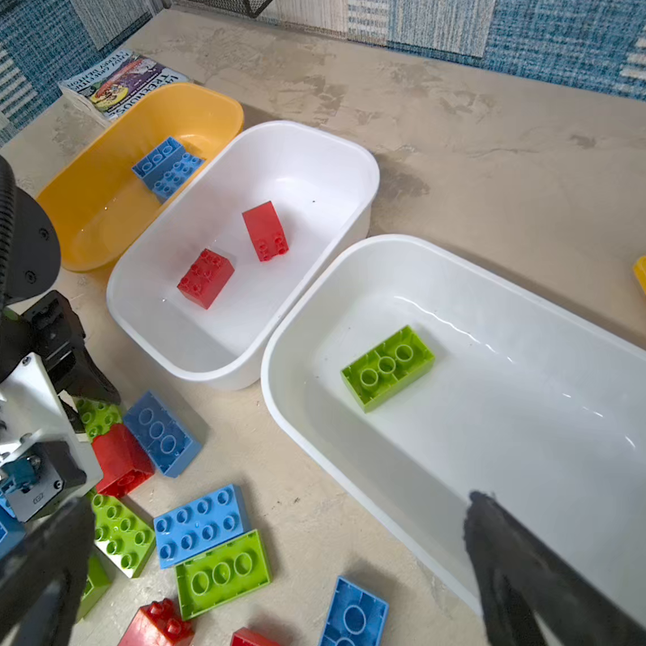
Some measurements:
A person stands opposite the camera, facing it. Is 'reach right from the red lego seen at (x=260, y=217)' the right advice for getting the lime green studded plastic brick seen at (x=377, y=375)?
no
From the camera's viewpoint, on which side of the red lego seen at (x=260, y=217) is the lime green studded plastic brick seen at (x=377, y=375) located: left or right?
right
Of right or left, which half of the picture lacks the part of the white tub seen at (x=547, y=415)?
left
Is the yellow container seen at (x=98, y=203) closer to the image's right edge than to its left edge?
no
